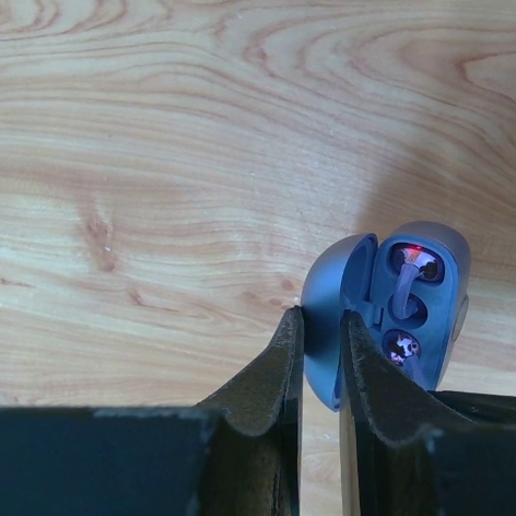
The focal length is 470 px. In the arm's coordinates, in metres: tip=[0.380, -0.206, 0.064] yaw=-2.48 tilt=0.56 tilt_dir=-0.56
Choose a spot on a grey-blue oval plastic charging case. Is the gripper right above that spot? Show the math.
Grey-blue oval plastic charging case: at (350, 283)
Spot straight below the gripper: (351, 264)
Error right in the image ≈ 0.009 m
Error up in the image ≈ 0.016 m (as if seen from straight overhead; perspective puts the point's pixel below the landing spot)
Image right, in the arm's axes = (cos(yaw), sin(yaw)) = (cos(-2.48), sin(-2.48)) = (-0.789, -0.614)
Image up, in the arm's axes = (-sin(yaw), cos(yaw)) = (0.614, -0.789)
Move = error right × image right + error up × image up = 0.009 × (-0.789, -0.614) + 0.016 × (0.614, -0.789) = (0.003, -0.018) m
Goal = tip + move = (0.380, -0.206) + (0.003, -0.018) = (0.383, -0.224) m
Distance to move = √(0.003² + (-0.018)²) = 0.018 m
Lined up (within 0.02 m)? 0.018 < 0.02, so yes
